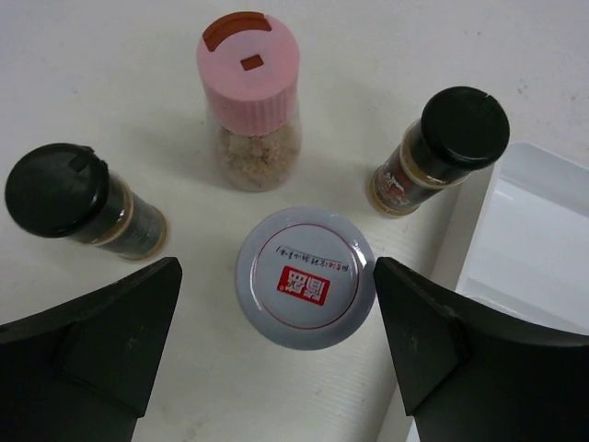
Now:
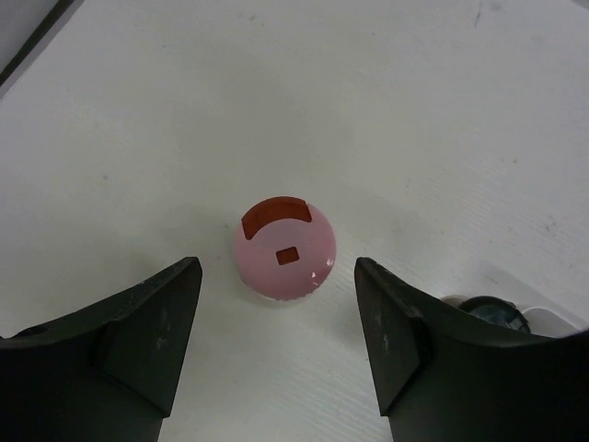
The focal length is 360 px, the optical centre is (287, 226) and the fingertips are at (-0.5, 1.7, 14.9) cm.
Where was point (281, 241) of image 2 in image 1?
[244, 51]
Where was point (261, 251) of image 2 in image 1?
[226, 62]
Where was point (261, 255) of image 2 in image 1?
[226, 65]
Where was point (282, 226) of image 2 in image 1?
[244, 37]
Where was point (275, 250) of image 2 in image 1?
[239, 59]
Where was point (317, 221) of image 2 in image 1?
[278, 31]
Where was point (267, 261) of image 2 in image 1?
[233, 70]
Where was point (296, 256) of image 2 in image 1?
[261, 62]
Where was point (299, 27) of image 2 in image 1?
out of view
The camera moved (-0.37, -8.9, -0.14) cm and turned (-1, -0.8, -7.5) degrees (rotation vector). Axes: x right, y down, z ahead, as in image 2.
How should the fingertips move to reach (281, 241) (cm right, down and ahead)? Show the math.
Same point in image 1: (244, 51)
Lens distortion: small
With the camera's turn undone = (244, 51) rotated by (1, 0.8, 7.5) degrees = (273, 40)
Parallax in y = 40 − 241 = -201 px
Pixels from centre = 40 − 226 = -186 px
Depth = (focal length × move down − pixels from centre × move ahead) ÷ parallax = (360 × (-8.9) − (-186) × (-0.14)) ÷ (-201) = (-3204 − 26.04) ÷ (-201) = -3230.04 ÷ (-201) = 16.1 cm
Right of the camera = (x − centre x) × depth ÷ focal length = (281 − 287) × 16.1 ÷ 360 = -0.3 cm
Down from the camera = (y − centre y) × depth ÷ focal length = (241 − 226) × 16.1 ÷ 360 = 0.7 cm
Offset = (right, down, depth) − fingertips = (-0.3, 0.7, 16.1) − (-0.5, 1.7, 14.9) = (0.2, -1.0, 1.2) cm
Between the fingers? maybe
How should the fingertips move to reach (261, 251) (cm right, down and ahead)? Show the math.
Same point in image 1: (226, 62)
Lens distortion: small
With the camera's turn undone = (226, 62) rotated by (1, 0.8, 7.5) degrees = (253, 48)
Parallax in y = 48 − 251 = -203 px
Pixels from centre = 48 − 226 = -178 px
Depth = (focal length × move down − pixels from centre × move ahead) ÷ parallax = (360 × (-8.9) − (-178) × (-0.14)) ÷ (-203) = (-3204 − 24.92) ÷ (-203) = -3228.92 ÷ (-203) = 15.9 cm
Right of the camera = (x − centre x) × depth ÷ focal length = (261 − 287) × 15.9 ÷ 360 = -1.1 cm
Down from the camera = (y − centre y) × depth ÷ focal length = (251 − 226) × 15.9 ÷ 360 = 1.1 cm
Offset = (right, down, depth) − fingertips = (-1.1, 1.1, 15.9) − (-0.5, 1.7, 14.9) = (-0.6, -0.6, 1.0) cm
Between the fingers? maybe
